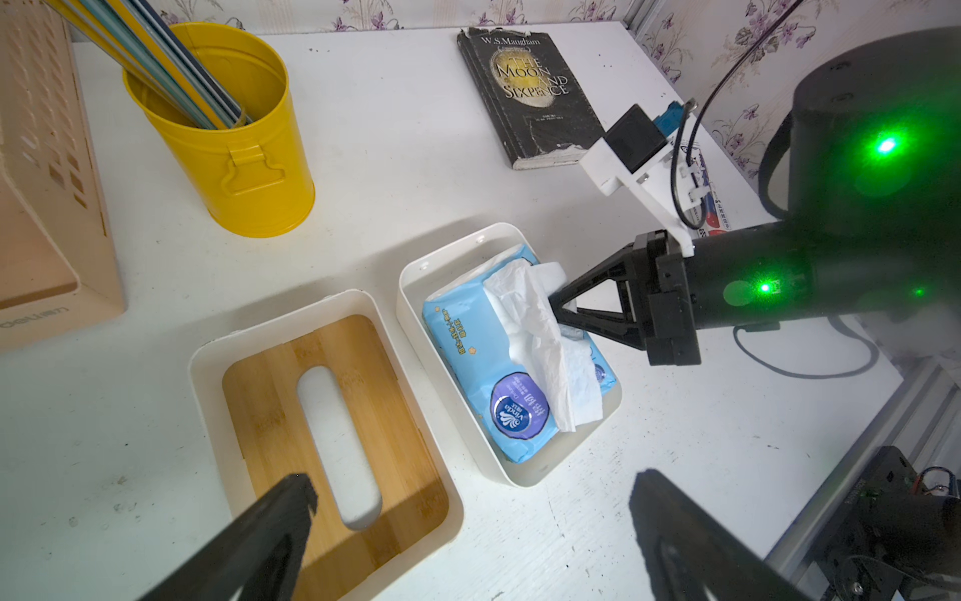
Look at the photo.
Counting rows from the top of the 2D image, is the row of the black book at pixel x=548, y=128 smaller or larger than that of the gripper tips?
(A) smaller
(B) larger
(A) smaller
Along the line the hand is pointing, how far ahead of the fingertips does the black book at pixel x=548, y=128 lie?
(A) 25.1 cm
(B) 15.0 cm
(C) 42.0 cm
(C) 42.0 cm
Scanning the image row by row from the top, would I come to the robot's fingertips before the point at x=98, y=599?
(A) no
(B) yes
(B) yes
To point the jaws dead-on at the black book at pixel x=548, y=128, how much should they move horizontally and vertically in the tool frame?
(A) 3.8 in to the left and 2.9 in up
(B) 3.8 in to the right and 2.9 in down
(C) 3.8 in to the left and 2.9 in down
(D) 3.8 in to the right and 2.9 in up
(D) 3.8 in to the right and 2.9 in up
